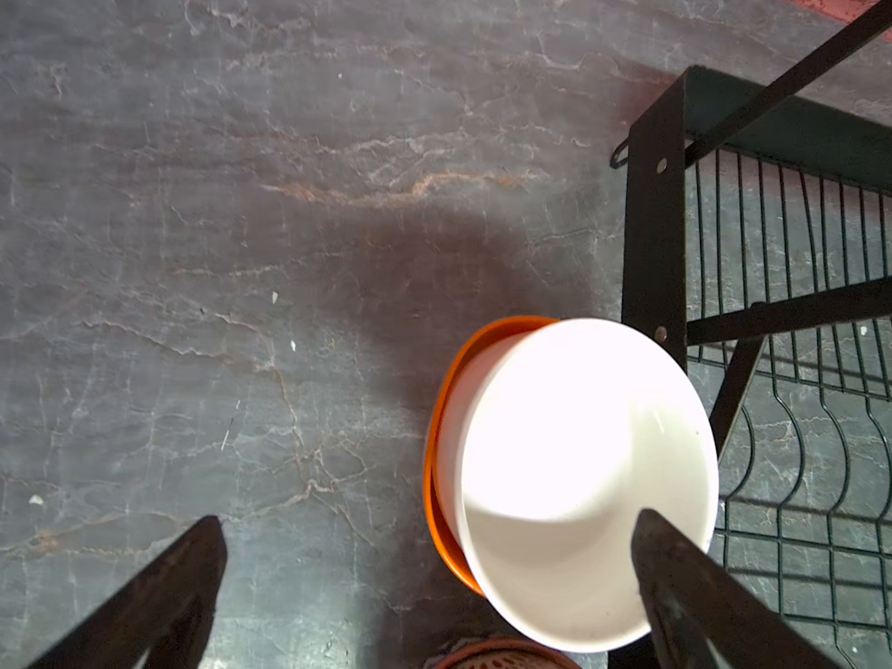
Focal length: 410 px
Operator: Please report the distance between the lens and the white bowl at column 577, row 475.
Robot: around 179 mm
Operator: Gripper needs to go left or right to reach the white bowl at column 577, row 475?
Robot: right
